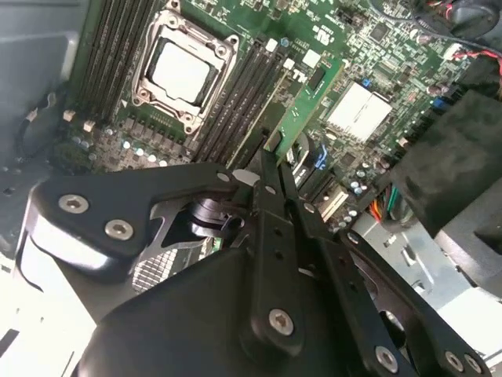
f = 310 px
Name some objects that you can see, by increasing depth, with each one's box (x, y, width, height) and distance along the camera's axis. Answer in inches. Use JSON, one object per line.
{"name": "silver CPU processor", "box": [132, 1, 107, 133], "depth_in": 10.9}
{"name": "green motherboard", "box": [53, 0, 416, 229], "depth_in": 11.2}

